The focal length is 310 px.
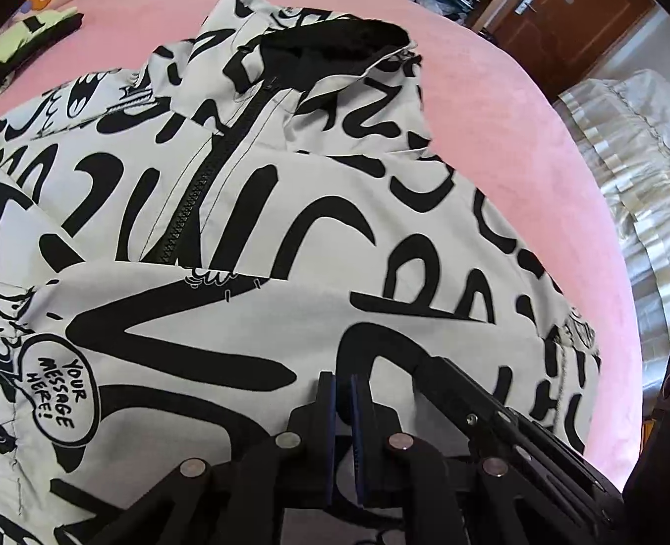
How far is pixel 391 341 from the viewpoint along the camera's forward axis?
0.134 meters

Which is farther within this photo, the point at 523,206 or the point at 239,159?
the point at 523,206

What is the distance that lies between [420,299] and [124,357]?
15.2 centimetres

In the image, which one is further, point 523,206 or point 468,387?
point 523,206

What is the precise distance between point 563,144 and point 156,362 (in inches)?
28.52

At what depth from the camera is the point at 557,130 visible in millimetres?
494

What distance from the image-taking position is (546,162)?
0.356m

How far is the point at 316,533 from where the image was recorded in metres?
0.096

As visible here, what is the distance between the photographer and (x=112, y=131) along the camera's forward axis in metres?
0.142

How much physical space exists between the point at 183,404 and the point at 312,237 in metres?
0.102

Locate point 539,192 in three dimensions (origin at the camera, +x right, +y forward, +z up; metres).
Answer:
(0.243, 0.298, 0.102)

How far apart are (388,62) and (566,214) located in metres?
0.284

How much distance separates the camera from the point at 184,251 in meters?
0.137

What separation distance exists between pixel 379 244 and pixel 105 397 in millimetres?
159

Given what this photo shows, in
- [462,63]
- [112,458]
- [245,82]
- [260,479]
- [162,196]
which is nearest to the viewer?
[260,479]

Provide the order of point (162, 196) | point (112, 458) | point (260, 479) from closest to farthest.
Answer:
point (260, 479)
point (112, 458)
point (162, 196)

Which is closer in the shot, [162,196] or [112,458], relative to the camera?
[112,458]

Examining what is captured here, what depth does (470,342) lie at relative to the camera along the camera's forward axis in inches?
5.79

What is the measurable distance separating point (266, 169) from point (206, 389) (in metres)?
0.120

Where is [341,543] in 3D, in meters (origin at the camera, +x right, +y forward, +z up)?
(0.003, 0.096, -0.120)

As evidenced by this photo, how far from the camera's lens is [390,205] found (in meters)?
0.184

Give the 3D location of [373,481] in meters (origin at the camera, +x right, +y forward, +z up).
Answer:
(0.010, 0.062, -0.051)

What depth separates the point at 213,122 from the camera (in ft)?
0.563
